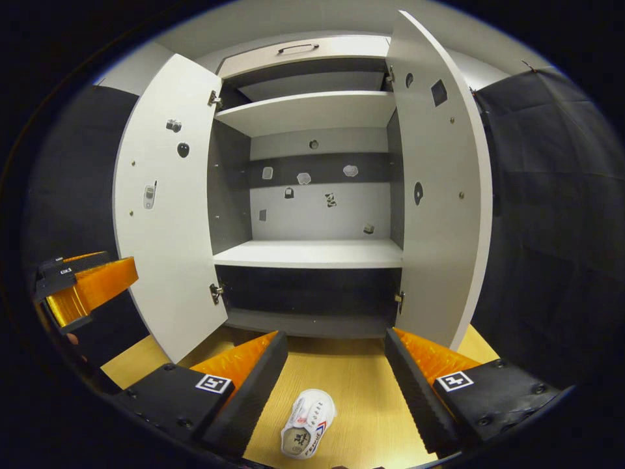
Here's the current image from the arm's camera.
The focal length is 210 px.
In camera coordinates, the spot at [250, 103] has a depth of 0.614 metres.
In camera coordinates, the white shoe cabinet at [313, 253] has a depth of 0.531 metres.
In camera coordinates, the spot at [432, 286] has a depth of 0.250 metres.
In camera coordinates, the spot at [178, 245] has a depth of 0.375 metres.
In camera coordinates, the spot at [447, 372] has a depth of 0.063 metres.
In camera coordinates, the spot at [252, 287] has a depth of 0.743 metres.
